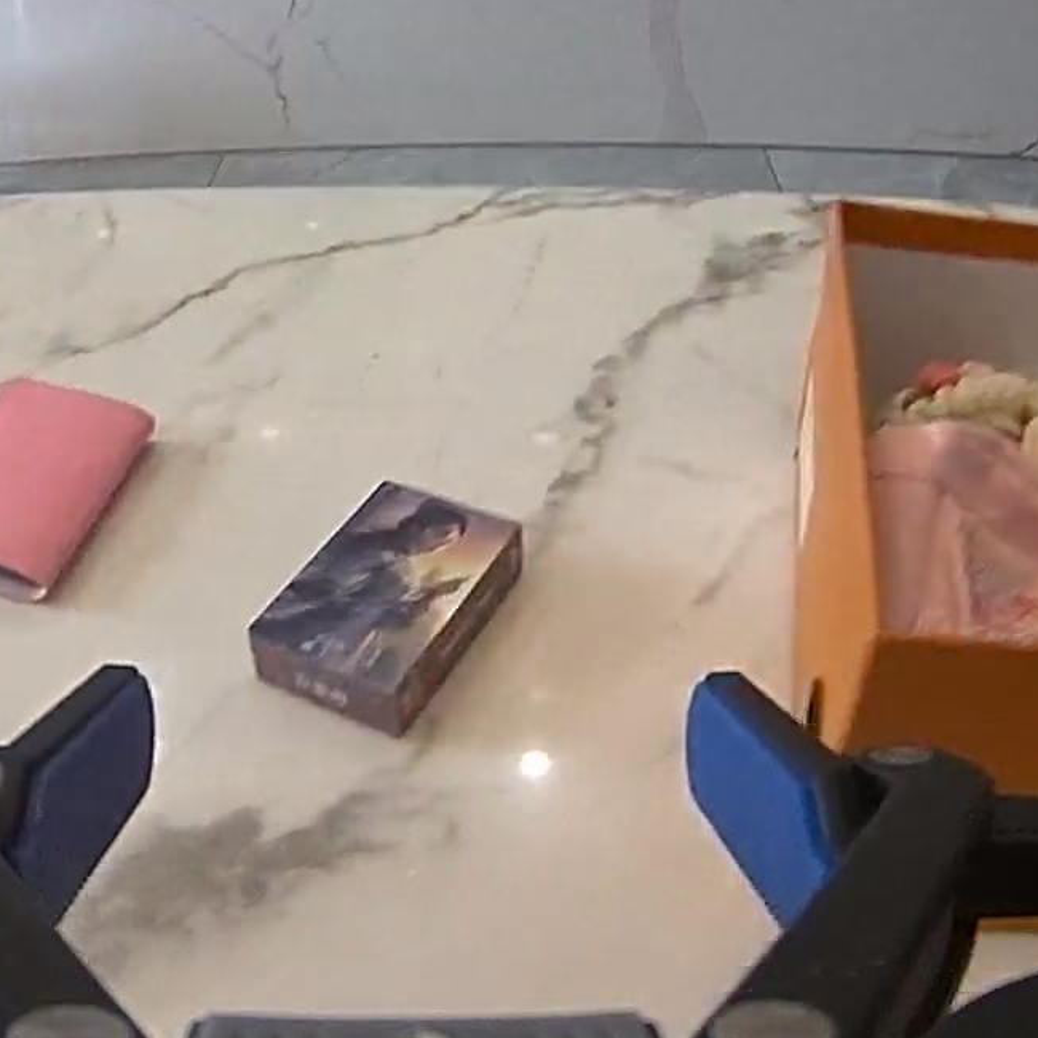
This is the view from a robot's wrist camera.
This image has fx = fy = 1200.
* **the dark picture box near x=396, y=596_width:** 0.059 metres
* **distance from camera to the dark picture box near x=396, y=596:** 0.385 metres
* **the pink wallet z distance from camera:** 0.447 metres
